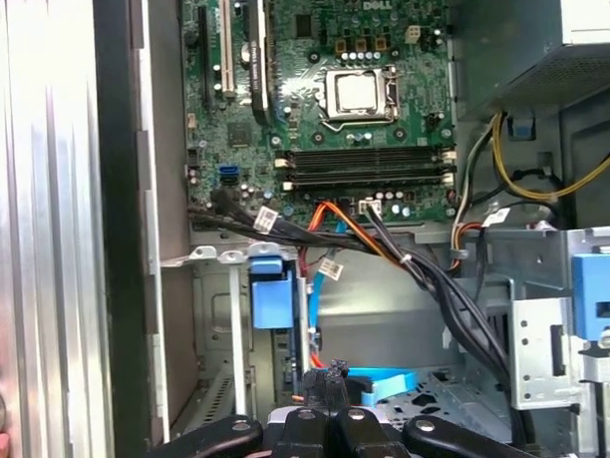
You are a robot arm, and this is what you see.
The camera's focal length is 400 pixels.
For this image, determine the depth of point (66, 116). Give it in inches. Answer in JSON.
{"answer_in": 14.8}
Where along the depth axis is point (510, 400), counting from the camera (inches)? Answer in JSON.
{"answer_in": 9.5}
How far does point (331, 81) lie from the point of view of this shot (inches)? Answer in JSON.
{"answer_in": 14.2}
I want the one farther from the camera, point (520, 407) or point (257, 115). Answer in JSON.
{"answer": "point (257, 115)"}
